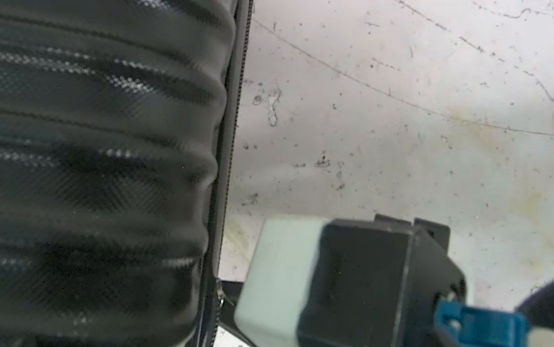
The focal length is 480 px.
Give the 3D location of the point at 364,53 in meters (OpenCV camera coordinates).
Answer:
(0.060, -0.081, 0.337)

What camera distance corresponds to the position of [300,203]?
0.326 meters

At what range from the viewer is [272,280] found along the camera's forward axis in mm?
118

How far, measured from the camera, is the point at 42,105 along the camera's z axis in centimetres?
9.5

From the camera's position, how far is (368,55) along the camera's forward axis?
0.338 meters

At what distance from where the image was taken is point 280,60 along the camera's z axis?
0.327 meters

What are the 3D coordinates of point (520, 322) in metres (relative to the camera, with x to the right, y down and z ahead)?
(0.048, 0.027, 0.106)

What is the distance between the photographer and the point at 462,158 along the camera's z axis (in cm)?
34.9

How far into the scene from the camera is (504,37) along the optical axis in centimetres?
35.8

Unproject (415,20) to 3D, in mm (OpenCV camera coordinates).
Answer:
(99, -105, 345)

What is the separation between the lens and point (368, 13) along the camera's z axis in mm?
339

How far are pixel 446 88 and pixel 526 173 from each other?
0.256ft

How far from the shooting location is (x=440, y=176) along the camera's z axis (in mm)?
345
